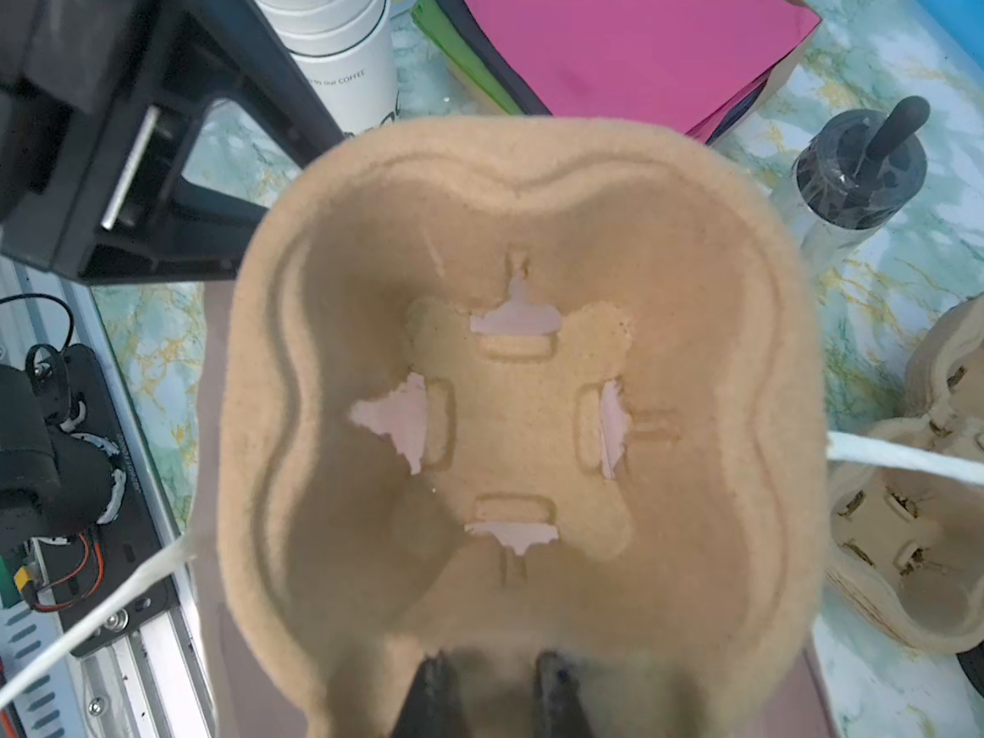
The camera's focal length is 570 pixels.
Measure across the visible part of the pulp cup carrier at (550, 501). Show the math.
Actual span ≈ 10.0 cm
Edge pixels: (218, 501), (826, 501)
Span in the image = 826 - 218 = 608 px
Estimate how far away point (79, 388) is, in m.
0.420
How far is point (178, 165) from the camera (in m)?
0.126
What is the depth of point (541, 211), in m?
0.103
